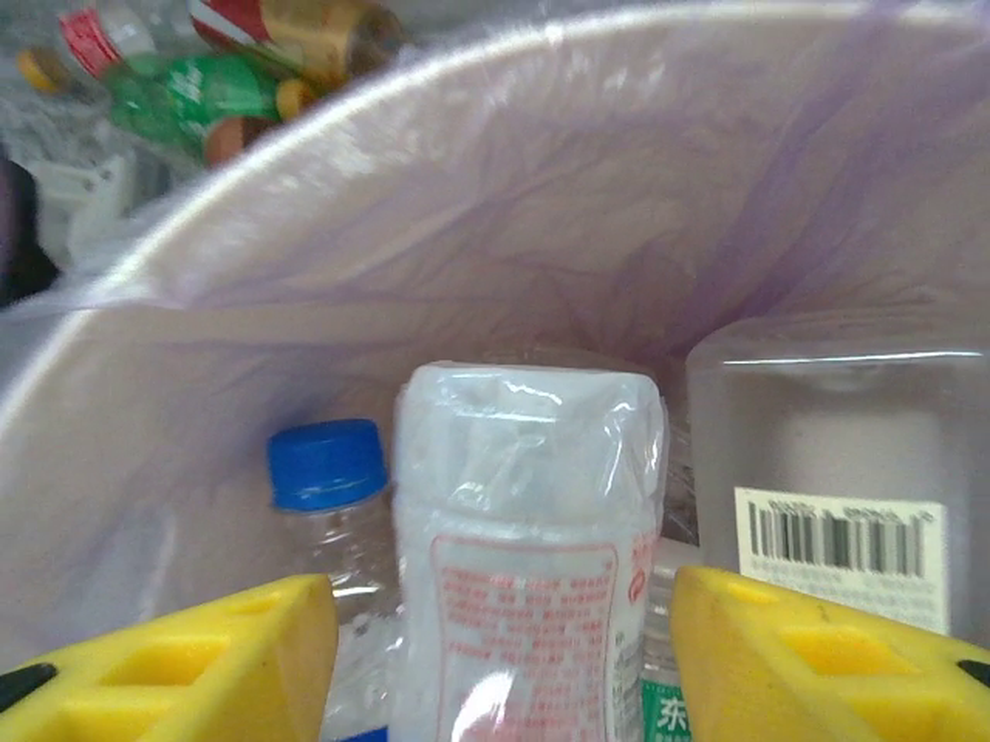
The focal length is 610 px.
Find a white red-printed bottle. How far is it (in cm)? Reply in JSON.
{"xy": [528, 512], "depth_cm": 10.9}
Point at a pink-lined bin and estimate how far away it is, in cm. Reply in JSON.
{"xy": [542, 232], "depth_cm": 14.1}
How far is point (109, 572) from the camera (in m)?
0.139
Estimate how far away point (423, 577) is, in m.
0.119
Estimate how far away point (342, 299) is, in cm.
13.4
